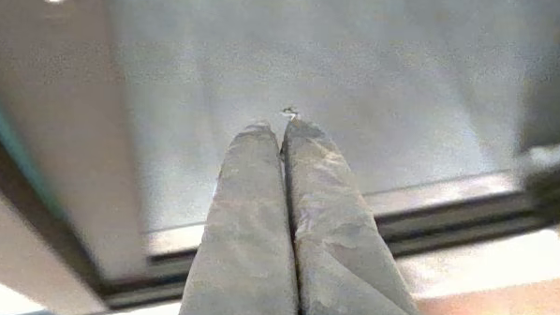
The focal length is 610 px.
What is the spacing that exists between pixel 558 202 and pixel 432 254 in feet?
0.919

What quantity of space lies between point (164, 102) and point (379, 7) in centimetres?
56.8

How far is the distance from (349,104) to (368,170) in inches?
6.27

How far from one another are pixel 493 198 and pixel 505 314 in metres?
0.248

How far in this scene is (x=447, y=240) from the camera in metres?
1.294

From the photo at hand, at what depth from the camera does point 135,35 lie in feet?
4.317

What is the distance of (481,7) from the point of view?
5.039ft

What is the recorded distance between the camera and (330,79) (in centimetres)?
140.3

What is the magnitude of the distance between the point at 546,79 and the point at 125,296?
3.570ft

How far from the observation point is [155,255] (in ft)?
3.955

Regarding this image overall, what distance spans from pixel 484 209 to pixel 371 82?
0.373m

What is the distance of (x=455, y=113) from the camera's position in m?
1.432

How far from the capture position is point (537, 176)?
136.4cm

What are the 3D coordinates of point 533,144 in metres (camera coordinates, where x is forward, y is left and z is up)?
(1.446, -0.572, 0.028)

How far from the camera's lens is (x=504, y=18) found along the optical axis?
1.539 meters

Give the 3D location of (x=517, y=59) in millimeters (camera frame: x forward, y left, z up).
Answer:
(1509, -558, 232)

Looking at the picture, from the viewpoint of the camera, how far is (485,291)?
1287 mm

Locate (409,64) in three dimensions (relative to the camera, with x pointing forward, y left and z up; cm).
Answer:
(145.3, -29.5, 21.5)
